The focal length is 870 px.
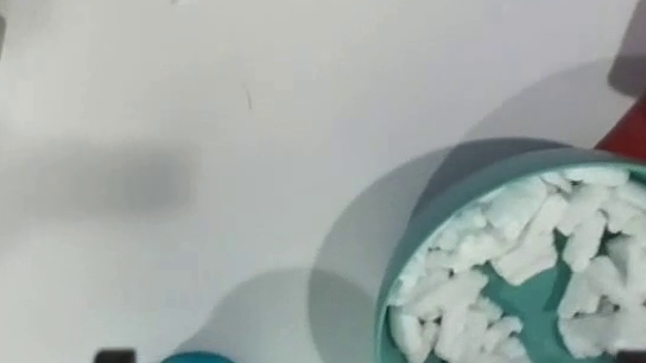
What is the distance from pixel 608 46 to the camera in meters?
0.419

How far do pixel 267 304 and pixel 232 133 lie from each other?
0.097m

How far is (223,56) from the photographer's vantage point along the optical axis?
15.72 inches

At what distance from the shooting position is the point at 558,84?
423 mm

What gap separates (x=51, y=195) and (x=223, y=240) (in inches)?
3.47

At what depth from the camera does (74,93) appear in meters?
0.397

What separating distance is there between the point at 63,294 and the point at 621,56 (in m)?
0.290

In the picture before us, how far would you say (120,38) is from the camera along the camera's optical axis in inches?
15.37

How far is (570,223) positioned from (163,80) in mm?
208

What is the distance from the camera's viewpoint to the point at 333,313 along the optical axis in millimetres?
460

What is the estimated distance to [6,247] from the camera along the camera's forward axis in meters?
0.424

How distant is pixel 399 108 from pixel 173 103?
0.104 meters

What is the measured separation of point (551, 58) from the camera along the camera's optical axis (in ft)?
1.372

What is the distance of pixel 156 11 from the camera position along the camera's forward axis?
1.272 feet

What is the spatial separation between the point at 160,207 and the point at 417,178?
125 mm

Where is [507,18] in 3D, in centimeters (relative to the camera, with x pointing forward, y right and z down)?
(40.8, 7.9, -7.0)

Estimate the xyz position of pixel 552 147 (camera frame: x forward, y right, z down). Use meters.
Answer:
(0.435, 0.107, -0.015)

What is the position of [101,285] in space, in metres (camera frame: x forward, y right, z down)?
(0.439, -0.115, 0.053)
